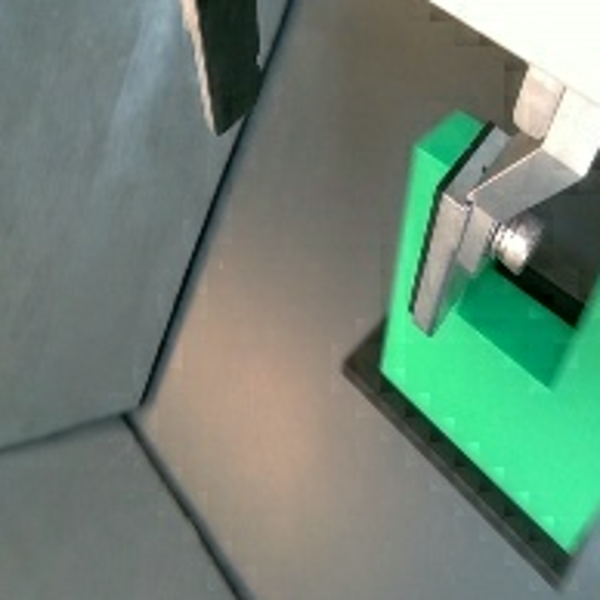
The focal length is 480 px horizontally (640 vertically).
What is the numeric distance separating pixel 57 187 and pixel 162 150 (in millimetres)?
76

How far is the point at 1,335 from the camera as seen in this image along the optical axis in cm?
35.4

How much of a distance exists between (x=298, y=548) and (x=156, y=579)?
0.336ft

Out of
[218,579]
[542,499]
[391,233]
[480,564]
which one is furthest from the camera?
[218,579]

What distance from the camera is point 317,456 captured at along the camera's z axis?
0.299m

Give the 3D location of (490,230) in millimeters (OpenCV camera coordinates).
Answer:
(43, -12, 110)

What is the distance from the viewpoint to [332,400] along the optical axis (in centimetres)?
29.5

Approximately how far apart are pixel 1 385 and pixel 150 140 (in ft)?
0.597

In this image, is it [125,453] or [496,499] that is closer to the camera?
[496,499]

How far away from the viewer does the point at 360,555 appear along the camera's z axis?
0.281m

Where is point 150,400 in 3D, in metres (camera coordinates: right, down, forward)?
(-0.119, 0.060, 0.382)

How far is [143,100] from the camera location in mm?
327

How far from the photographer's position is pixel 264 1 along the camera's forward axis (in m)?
0.319

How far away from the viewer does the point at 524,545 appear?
20.3 centimetres

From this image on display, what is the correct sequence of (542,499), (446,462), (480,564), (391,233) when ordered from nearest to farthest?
(542,499)
(446,462)
(480,564)
(391,233)

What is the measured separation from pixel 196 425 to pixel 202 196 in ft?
0.410

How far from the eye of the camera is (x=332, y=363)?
0.973 ft

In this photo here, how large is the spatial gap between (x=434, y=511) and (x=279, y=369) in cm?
11.5

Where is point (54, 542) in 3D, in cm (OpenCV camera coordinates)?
(-17.5, 13.0, 34.1)

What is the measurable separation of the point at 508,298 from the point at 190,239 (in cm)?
22.7

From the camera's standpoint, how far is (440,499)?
0.258 metres

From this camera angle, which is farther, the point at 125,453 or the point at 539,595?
the point at 125,453

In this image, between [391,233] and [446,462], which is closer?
[446,462]
